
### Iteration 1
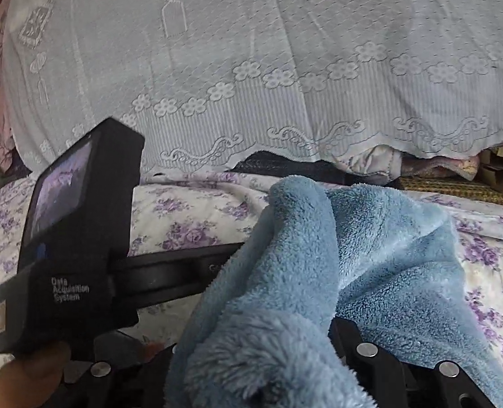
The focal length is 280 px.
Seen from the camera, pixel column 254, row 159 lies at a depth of 54.7 centimeters.
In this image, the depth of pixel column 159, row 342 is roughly 22.1 centimeters.
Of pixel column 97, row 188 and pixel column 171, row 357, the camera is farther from pixel column 97, row 188.
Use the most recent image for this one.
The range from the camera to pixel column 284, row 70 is 46.0 centimeters.

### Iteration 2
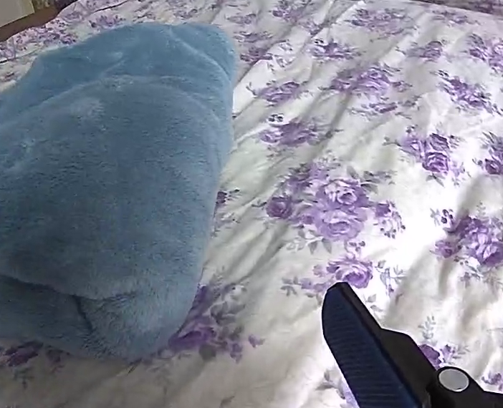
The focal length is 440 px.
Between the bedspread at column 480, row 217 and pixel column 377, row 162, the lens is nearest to the bedspread at column 480, row 217.
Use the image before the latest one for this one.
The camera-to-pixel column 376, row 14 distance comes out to 35.4 centimeters.
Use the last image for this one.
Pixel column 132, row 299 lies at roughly 15.6 centimeters from the camera.
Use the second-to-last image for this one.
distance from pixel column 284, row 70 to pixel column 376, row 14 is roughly 19.7 centimeters
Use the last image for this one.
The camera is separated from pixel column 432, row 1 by 56.6 centimeters.
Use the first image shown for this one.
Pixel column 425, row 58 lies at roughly 34.3 centimeters from the camera.
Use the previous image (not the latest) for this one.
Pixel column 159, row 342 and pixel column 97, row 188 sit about 17.2 centimeters from each other.
